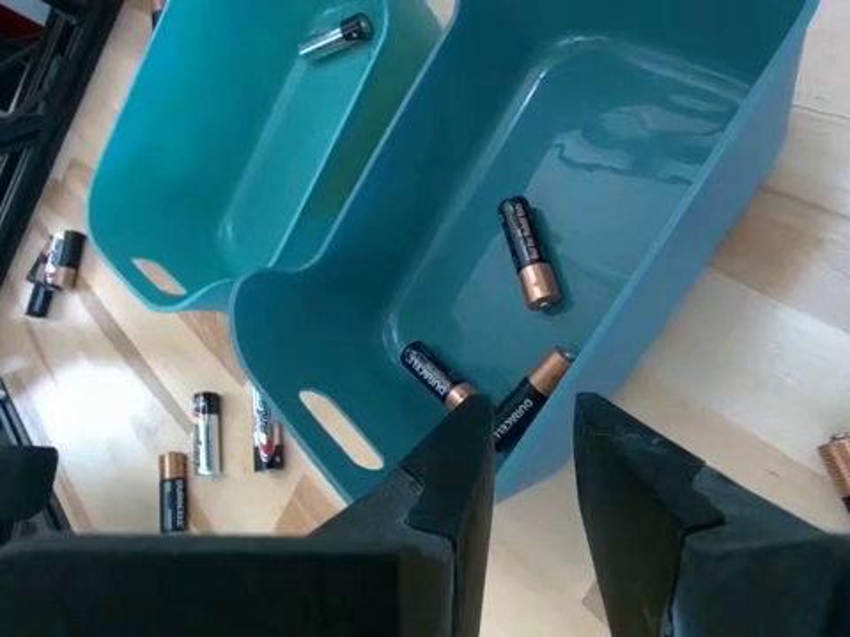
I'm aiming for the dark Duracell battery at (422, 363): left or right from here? To line up with the dark Duracell battery at (422, 363), the gripper must shift left.
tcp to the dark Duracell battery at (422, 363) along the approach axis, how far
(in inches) The axial distance from the jaws to the dark Duracell battery at (422, 363) is 5.3in.
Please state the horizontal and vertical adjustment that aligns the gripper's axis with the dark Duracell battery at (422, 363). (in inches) Aligning the claw with the dark Duracell battery at (422, 363) in the tool frame takes 1.3in to the left and 2.0in down.
